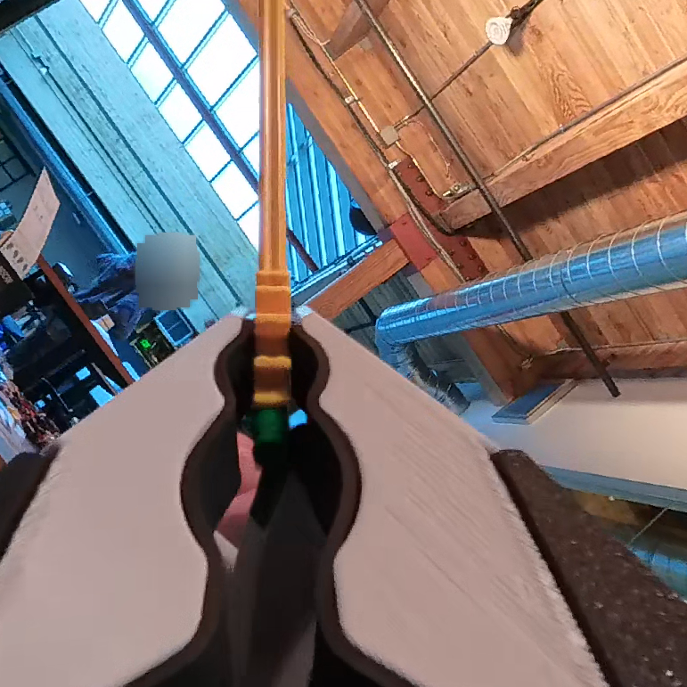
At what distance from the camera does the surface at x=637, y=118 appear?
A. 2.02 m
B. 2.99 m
B. 2.99 m

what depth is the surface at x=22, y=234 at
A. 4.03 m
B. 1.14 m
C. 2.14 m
C. 2.14 m

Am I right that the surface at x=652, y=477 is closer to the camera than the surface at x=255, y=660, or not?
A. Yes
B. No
B. No

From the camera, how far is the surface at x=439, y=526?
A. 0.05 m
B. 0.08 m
B. 0.08 m

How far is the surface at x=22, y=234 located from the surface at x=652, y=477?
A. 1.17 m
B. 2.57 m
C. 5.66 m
B. 2.57 m

